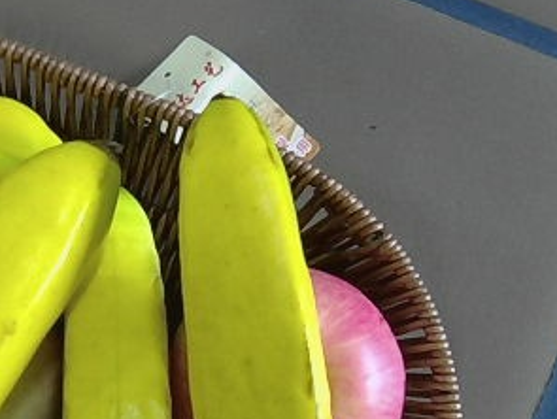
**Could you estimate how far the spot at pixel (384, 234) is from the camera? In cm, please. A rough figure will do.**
around 31 cm

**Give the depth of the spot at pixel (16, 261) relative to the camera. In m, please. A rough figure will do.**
around 0.25 m

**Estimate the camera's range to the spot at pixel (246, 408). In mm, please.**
around 236 mm

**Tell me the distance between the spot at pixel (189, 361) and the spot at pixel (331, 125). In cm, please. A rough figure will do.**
around 15 cm

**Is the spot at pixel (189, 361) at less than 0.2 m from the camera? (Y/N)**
N

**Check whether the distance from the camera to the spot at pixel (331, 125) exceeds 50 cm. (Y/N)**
N

